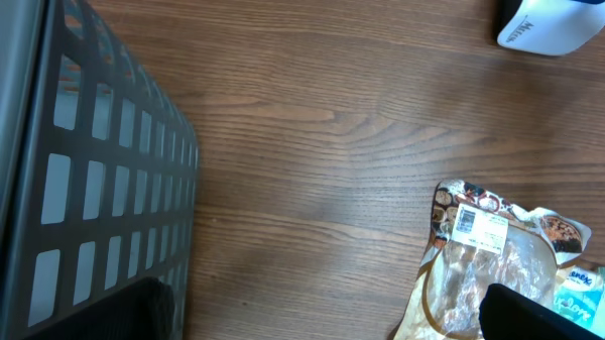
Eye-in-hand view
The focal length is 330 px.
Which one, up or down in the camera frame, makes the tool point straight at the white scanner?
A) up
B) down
A
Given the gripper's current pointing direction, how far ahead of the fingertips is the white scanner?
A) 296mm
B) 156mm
A
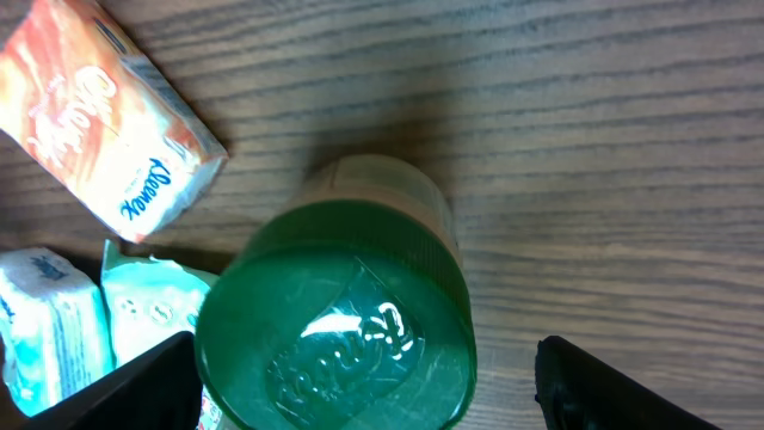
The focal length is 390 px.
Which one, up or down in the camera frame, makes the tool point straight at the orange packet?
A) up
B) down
A
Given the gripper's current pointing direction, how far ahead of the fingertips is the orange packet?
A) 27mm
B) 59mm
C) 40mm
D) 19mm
B
